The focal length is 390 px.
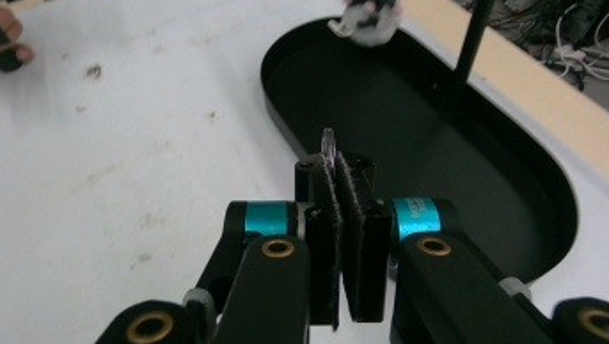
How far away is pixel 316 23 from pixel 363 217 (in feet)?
1.149

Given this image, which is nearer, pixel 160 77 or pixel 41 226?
pixel 41 226

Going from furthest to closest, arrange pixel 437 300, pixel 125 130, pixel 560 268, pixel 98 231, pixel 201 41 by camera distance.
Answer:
pixel 201 41
pixel 125 130
pixel 98 231
pixel 560 268
pixel 437 300

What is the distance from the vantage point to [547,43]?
4.474ft

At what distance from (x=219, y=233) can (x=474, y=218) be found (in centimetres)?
19.3

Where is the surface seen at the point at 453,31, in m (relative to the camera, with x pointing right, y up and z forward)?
(0.171, 0.162, 0.446)

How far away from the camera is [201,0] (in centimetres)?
47.3

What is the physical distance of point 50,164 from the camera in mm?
338

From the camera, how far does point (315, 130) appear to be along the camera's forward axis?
348 mm

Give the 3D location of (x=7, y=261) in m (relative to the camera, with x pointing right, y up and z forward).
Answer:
(-0.227, -0.069, 0.286)

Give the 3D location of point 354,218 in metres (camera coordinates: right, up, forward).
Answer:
(0.011, -0.010, 0.083)

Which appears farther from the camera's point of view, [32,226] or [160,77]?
[160,77]

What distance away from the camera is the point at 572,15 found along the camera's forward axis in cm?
133.5

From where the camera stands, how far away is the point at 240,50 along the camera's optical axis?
416 millimetres

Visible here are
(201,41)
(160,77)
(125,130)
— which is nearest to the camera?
(125,130)

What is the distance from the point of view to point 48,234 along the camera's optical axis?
0.976ft

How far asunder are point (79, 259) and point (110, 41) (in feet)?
0.885

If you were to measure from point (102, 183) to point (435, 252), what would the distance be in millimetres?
321

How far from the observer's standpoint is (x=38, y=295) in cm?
27.0

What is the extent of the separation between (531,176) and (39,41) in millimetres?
532

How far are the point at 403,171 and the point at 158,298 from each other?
0.692 feet

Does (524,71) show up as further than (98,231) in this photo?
Yes

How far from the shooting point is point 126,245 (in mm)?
290
